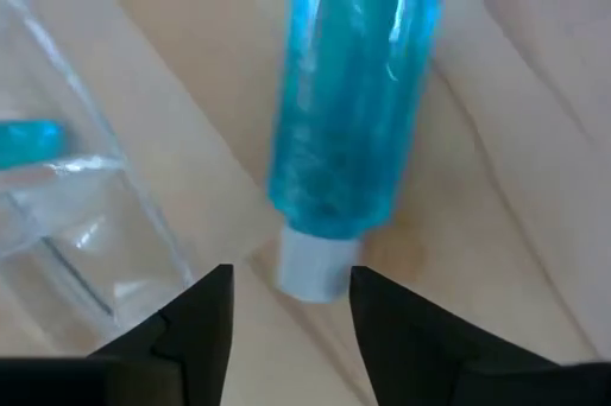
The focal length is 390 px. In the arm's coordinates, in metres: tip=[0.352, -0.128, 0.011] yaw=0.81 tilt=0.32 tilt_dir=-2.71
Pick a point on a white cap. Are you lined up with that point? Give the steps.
White cap: at (314, 264)
Where the gripper would land: (296, 273)
Error right in the image ≈ 0.005 m
Error up in the image ≈ 0.003 m
Image right, in the arm's axes = (cos(yaw), sin(yaw)) = (cos(0.81), sin(0.81)) = (0.689, 0.724)
Image up, in the arm's axes = (-sin(yaw), cos(yaw)) = (-0.724, 0.689)
Move = error right × image right + error up × image up = 0.005 × (0.689, 0.724) + 0.003 × (-0.724, 0.689) = (0.001, 0.006) m
New position = tip + move = (0.352, -0.128) + (0.001, 0.006) = (0.353, -0.122) m
Distance to move = √(0.001² + 0.006²) = 0.006 m
Lined up (within 0.02 m)? 0.006 < 0.02, so yes
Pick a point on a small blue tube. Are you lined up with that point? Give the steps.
Small blue tube: at (352, 107)
Where the gripper would land: (296, 273)
Error right in the image ≈ 0.013 m
Error up in the image ≈ 0.047 m
Image right, in the arm's axes = (cos(yaw), sin(yaw)) = (cos(0.81), sin(0.81)) = (0.689, 0.724)
Image up, in the arm's axes = (-sin(yaw), cos(yaw)) = (-0.724, 0.689)
Move = error right × image right + error up × image up = 0.013 × (0.689, 0.724) + 0.047 × (-0.724, 0.689) = (-0.025, 0.042) m
New position = tip + move = (0.352, -0.128) + (-0.025, 0.042) = (0.327, -0.086) m
Distance to move = √((-0.025)² + 0.042²) = 0.049 m
Lined up (within 0.02 m)? 0.049 ≥ 0.02, so no
